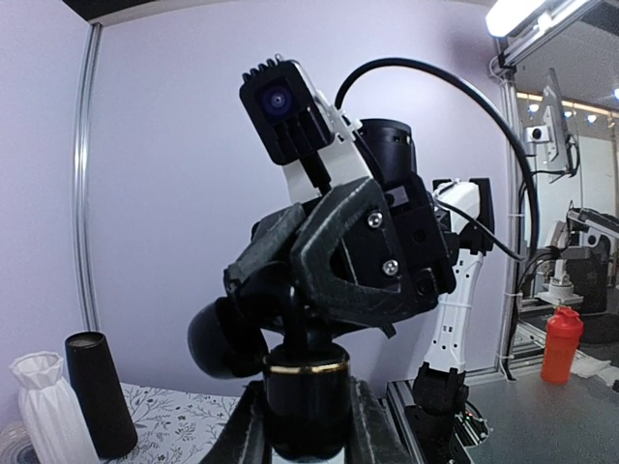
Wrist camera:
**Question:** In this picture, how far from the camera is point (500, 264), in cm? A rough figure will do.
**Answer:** 66 centimetres

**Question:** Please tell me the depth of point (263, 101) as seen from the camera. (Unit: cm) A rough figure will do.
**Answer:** 16 centimetres

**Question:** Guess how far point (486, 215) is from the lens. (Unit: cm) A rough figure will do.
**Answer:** 44 centimetres

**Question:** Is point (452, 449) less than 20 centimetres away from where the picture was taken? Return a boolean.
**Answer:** false

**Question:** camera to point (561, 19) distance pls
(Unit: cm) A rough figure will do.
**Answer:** 35 centimetres

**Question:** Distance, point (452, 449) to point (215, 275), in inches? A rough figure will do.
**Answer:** 23 inches

